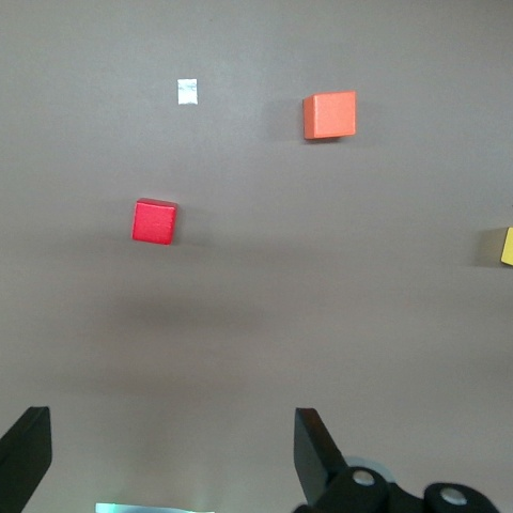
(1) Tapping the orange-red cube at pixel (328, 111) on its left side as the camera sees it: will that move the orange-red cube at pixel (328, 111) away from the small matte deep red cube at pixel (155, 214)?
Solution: Yes.
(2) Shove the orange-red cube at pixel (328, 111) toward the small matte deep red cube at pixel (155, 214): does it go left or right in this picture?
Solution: Left.
